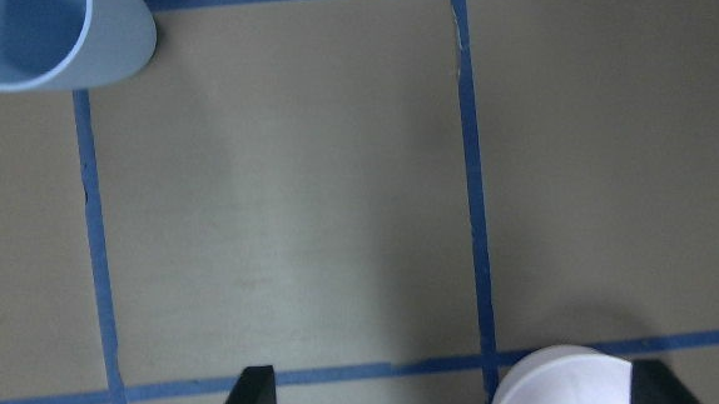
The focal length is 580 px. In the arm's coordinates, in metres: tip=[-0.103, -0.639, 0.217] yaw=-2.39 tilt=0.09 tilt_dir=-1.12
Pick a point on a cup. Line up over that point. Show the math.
Cup: pixel (560, 403)
Spot straight below the gripper: (417, 248)
Gap right in the image ≈ 0.091 m
Gap up in the image ≈ -0.104 m
Image right, in the arm's axes = (cos(yaw), sin(yaw)) = (cos(-2.39), sin(-2.39)) = (-0.731, -0.683)
Image up, in the arm's axes = (-sin(yaw), cos(yaw)) = (0.683, -0.731)
Move = gap right × image right + gap up × image up = 0.091 × (-0.731, -0.683) + (-0.104) × (0.683, -0.731) = (-0.138, 0.014) m
Goal = tip + move = (-0.103, -0.639) + (-0.138, 0.014) = (-0.241, -0.625) m
Distance to move = √((-0.138)² + 0.014²) = 0.139 m
Lined up before the move (within 0.02 m)? 0.139 ≥ 0.02, so no
